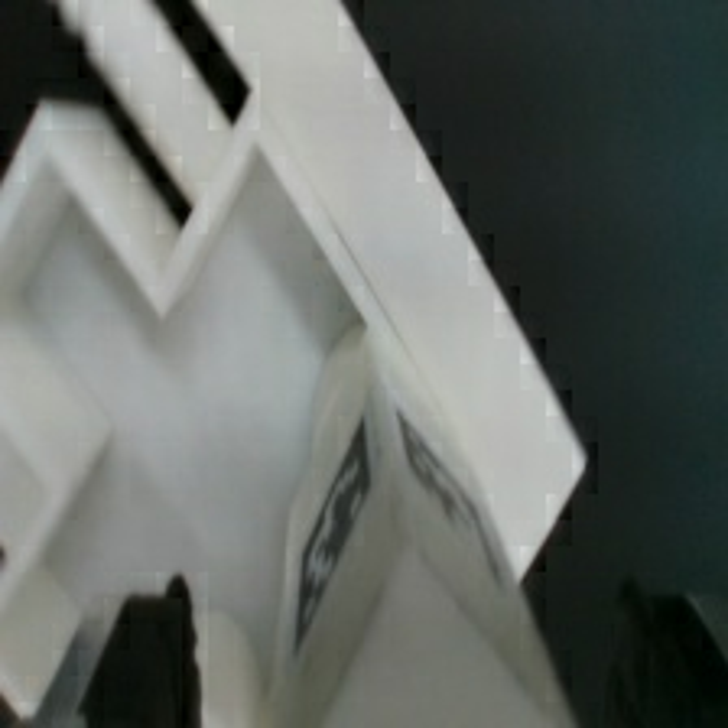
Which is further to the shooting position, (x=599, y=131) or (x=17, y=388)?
(x=599, y=131)

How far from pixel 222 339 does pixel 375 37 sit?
62 millimetres

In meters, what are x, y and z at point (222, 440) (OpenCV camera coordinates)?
(-0.042, 0.013, 0.147)

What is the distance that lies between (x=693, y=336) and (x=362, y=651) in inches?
5.42

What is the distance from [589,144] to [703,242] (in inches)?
1.56

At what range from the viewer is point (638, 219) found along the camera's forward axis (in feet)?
0.489

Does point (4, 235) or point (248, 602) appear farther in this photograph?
point (248, 602)

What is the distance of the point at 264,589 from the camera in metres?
0.154

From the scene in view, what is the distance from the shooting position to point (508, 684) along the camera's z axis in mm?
64

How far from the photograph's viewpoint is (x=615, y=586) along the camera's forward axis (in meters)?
0.165

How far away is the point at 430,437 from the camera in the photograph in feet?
0.341

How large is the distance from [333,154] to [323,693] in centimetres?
7.0

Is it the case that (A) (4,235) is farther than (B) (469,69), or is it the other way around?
(B) (469,69)

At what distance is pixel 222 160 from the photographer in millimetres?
114

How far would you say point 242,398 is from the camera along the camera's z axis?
0.146 m

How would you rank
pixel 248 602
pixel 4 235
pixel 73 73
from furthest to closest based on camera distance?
1. pixel 248 602
2. pixel 73 73
3. pixel 4 235

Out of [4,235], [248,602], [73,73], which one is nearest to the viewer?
[4,235]

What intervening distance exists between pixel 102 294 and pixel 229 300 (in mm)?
33

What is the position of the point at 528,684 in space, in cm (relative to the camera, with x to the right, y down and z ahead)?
(2.1, 2.4, 6.7)

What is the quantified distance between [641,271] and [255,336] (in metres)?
0.113

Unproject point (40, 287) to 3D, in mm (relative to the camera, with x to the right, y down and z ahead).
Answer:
(-88, -11, 138)

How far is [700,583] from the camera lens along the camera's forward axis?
16.7 centimetres

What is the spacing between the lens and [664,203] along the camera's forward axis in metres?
0.149
